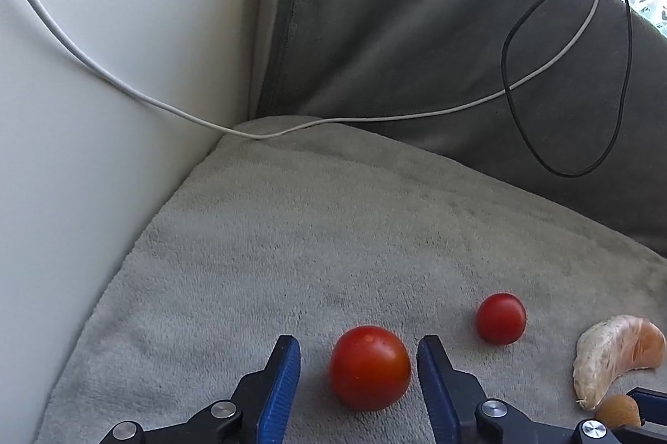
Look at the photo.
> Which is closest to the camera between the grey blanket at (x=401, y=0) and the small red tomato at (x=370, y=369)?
The small red tomato is closer.
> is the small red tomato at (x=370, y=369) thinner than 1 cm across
No
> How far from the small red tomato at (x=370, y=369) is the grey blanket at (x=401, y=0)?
The distance is about 228 mm.
